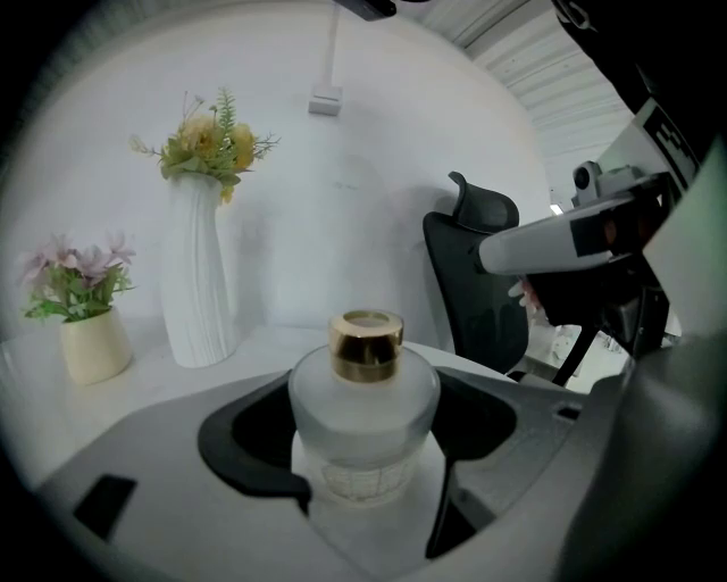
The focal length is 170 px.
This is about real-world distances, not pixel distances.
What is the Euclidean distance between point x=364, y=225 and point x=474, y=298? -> 34.8 centimeters
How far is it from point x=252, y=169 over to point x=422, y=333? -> 64.2 centimeters
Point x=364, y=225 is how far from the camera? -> 41.4 centimeters
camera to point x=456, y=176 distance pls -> 38.0 centimeters
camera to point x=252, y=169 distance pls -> 30.5 centimeters
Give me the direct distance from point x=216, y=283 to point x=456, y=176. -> 56.1 centimeters
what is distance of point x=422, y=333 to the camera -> 51.8 centimeters
